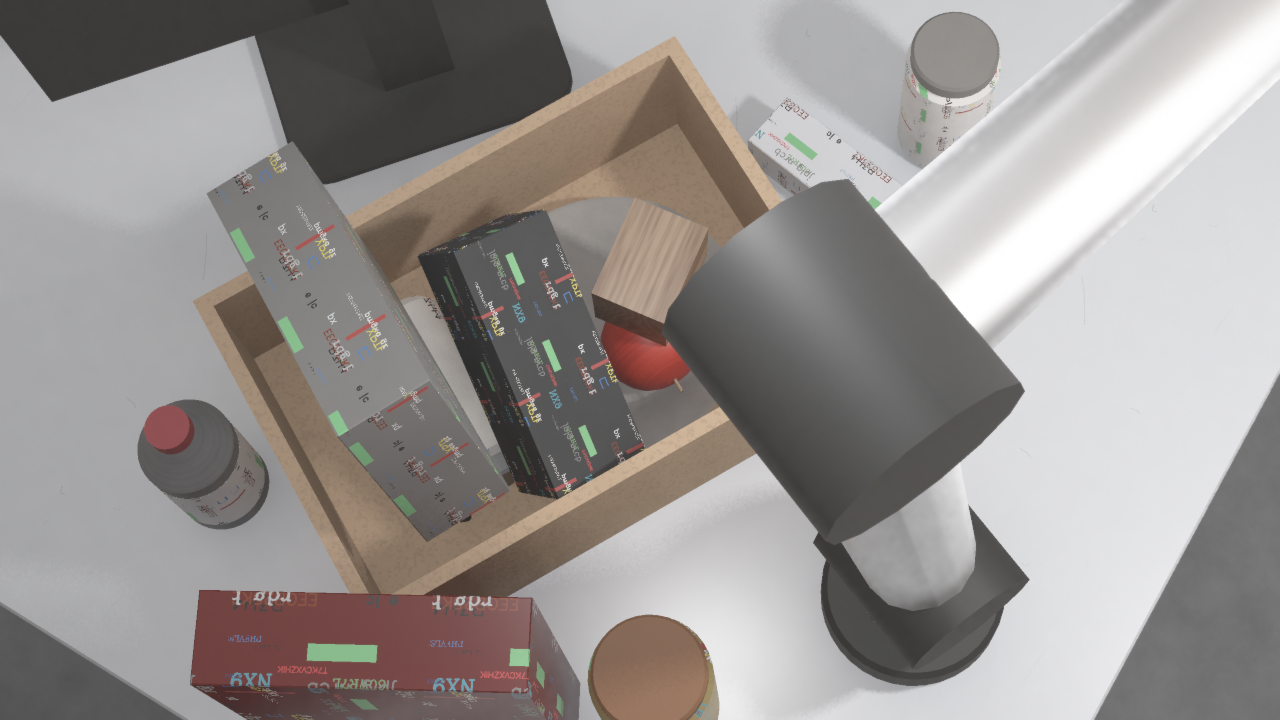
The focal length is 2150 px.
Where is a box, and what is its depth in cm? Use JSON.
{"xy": [356, 343], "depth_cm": 128.2}
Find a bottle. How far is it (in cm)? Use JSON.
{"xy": [203, 464], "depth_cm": 142.6}
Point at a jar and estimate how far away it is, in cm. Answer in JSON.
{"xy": [652, 672], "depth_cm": 133.9}
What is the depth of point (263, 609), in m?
1.21
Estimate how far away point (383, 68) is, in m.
1.59
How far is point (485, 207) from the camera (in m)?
1.55
